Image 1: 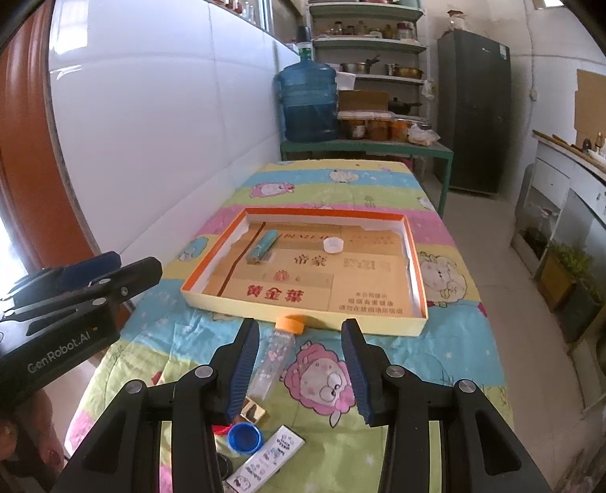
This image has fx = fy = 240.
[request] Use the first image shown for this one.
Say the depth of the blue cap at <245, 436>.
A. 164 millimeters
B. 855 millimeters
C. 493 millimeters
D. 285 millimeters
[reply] A. 164 millimeters
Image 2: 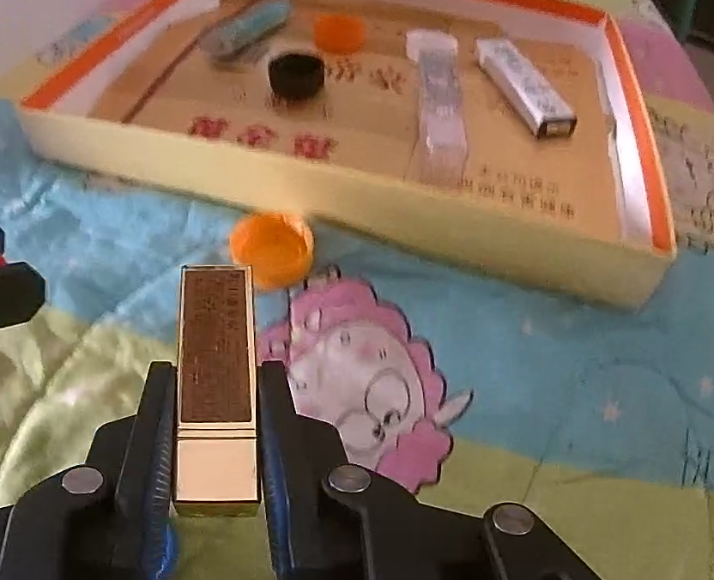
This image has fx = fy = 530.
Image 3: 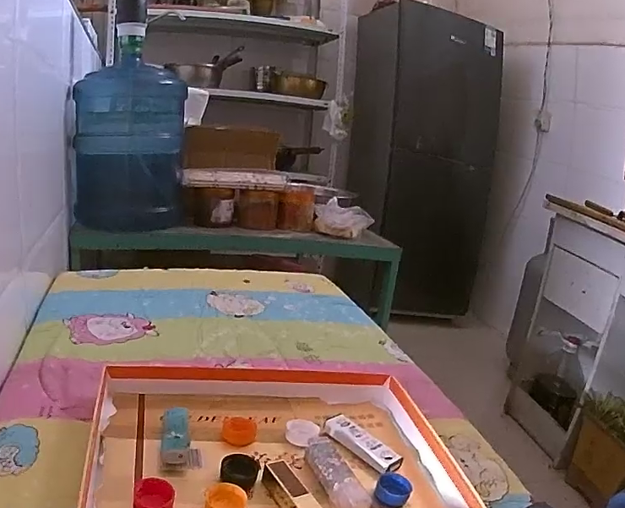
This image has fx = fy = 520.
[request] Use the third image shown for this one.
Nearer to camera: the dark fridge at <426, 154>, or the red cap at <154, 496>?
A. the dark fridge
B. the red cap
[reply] B. the red cap
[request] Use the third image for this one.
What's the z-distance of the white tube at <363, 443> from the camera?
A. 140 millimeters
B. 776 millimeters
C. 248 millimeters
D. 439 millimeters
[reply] D. 439 millimeters
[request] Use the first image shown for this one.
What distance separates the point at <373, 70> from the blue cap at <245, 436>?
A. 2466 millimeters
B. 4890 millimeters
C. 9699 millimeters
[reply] A. 2466 millimeters
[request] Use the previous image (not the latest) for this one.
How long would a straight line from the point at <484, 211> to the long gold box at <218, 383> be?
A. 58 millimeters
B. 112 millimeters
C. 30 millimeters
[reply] B. 112 millimeters
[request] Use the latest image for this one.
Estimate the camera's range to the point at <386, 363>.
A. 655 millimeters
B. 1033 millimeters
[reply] A. 655 millimeters
